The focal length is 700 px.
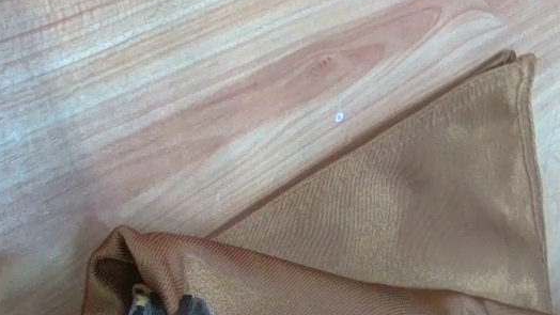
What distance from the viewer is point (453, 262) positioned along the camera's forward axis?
0.242 m

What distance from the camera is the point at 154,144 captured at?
15.8 centimetres

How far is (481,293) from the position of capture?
0.254 metres

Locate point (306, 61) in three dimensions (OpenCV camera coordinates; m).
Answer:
(0.006, -0.025, 0.188)

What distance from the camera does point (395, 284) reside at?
22.2cm

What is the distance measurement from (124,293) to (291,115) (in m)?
0.066

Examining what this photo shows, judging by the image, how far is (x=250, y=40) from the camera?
17.4cm

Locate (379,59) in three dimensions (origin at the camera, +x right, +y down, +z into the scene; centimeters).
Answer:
(2.7, -2.8, 20.8)

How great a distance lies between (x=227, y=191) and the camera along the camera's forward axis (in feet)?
0.570

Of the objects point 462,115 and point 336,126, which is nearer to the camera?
point 336,126

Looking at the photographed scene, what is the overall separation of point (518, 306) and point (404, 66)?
110 millimetres

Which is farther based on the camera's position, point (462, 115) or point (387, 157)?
point (462, 115)

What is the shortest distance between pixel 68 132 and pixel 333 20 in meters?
0.083

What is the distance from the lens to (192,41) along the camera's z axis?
0.532 ft

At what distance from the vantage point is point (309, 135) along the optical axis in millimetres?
192

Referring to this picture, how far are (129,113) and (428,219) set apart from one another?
0.378 ft

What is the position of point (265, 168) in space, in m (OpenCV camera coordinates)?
(-0.004, 0.003, 0.182)

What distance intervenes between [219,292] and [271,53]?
6.1cm

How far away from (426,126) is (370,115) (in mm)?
25

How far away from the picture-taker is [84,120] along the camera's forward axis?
5.70 inches
